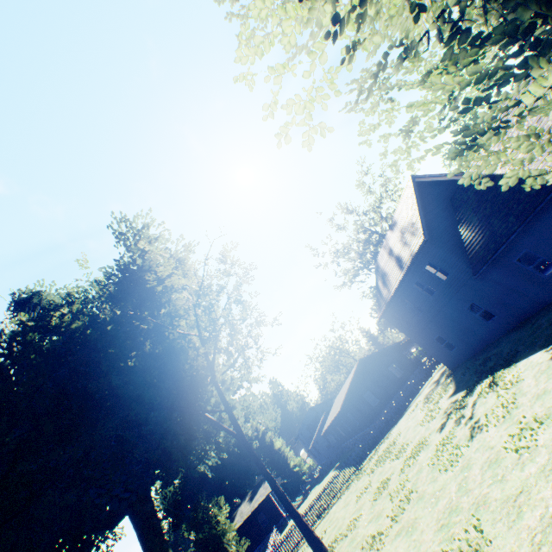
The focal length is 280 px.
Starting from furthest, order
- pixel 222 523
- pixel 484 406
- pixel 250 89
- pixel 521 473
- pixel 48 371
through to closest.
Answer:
pixel 222 523, pixel 48 371, pixel 484 406, pixel 521 473, pixel 250 89

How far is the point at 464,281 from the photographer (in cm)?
1747

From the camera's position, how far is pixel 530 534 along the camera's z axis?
5.21 metres

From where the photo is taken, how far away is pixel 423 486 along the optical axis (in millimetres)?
10727

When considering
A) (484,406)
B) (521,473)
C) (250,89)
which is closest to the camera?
(250,89)

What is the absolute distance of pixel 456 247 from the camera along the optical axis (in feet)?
58.2

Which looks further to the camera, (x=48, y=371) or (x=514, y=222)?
(x=48, y=371)

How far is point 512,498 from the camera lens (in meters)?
6.28

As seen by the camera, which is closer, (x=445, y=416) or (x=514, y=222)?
(x=514, y=222)

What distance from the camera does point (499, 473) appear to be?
7.36 m

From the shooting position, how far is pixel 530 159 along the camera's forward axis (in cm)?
227

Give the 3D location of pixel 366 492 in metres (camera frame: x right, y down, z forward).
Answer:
(5.54, 13.20, 16.80)

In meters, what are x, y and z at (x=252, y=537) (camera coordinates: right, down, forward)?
(-3.28, 36.22, 38.19)

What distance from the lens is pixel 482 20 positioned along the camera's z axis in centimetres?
194

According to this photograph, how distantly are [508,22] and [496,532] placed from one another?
8884 millimetres

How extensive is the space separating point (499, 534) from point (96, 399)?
17.8 m

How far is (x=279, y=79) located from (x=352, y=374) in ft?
120

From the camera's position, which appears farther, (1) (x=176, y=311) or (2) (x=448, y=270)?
(2) (x=448, y=270)

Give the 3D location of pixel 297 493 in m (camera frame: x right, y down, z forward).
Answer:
(3.64, 37.48, 47.50)

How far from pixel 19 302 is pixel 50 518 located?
18723 mm

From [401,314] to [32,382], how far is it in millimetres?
25004

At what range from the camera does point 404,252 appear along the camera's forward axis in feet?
68.6

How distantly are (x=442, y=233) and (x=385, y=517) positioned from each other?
16.2m
